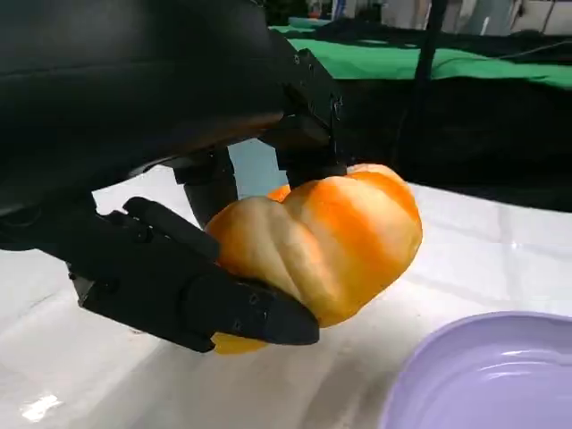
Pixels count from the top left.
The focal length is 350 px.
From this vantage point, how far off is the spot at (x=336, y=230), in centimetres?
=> Approximately 11.6 cm.
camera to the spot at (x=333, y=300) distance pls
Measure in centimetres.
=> Approximately 11.6 cm.
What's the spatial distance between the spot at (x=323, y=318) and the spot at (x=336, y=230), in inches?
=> I'd say 1.2 in.
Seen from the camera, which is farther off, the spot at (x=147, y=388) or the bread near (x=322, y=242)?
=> The spot at (x=147, y=388), by depth.
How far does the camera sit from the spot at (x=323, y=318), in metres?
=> Close to 0.121 m.
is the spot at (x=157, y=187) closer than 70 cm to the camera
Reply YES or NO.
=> YES
